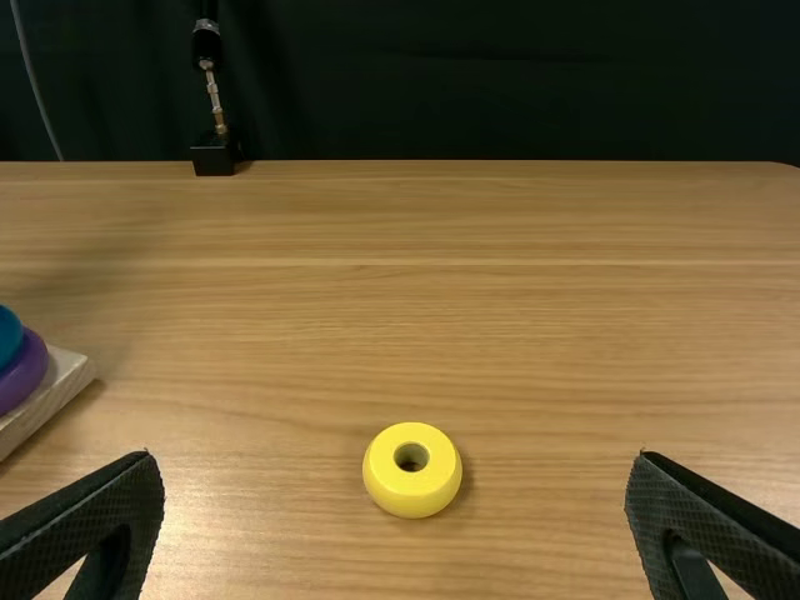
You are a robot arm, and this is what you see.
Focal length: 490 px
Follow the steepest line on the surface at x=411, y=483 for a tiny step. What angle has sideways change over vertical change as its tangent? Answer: around 88 degrees
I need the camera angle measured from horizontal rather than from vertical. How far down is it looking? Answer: around 37 degrees
